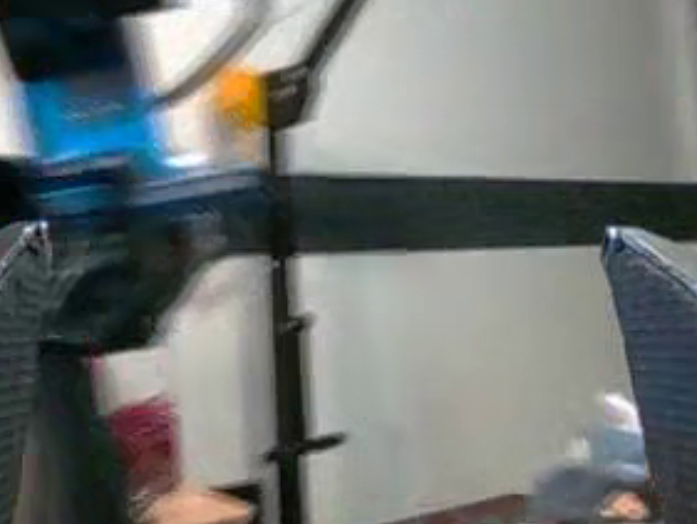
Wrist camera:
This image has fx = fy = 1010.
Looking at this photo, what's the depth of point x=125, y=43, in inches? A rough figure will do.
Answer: About 13 inches.
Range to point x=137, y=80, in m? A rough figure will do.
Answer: I'd estimate 0.33 metres.
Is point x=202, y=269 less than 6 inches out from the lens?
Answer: No.
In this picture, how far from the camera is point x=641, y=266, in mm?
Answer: Depth: 106 millimetres.
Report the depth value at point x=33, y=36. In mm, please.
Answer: Estimated at 315 millimetres.
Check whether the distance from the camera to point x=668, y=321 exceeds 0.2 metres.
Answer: No.
